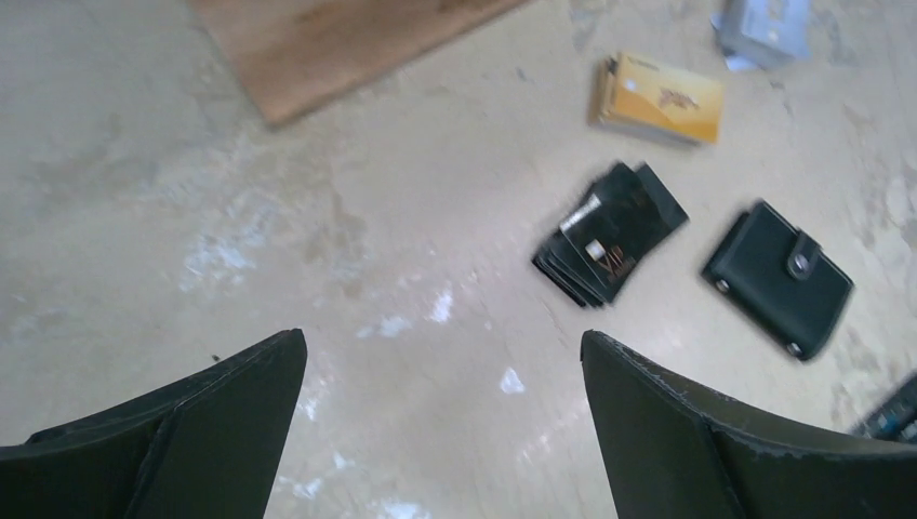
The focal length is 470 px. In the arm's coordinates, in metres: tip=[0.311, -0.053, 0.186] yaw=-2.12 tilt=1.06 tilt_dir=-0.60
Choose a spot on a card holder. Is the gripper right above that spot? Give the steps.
Card holder: at (772, 270)
Where the gripper would land: (425, 352)
Offset right in the image: about 0.260 m
Offset up in the image: about 0.063 m
Image right, in the arm's axes = (cos(yaw), sin(yaw)) = (cos(-2.12), sin(-2.12)) = (-0.522, -0.853)
Image up, in the arm's axes = (-sin(yaw), cos(yaw)) = (0.853, -0.522)
Move = offset right * image right + offset up * image up = 0.260 * (-0.522, -0.853) + 0.063 * (0.853, -0.522) = (-0.082, -0.255) m
Goal = tip + move = (0.311, -0.053) + (-0.082, -0.255) = (0.229, -0.308) m
Distance to move = sqrt((-0.082)^2 + (-0.255)^2) = 0.268 m
Lined up (within 0.02 m)? 0.268 >= 0.02, so no
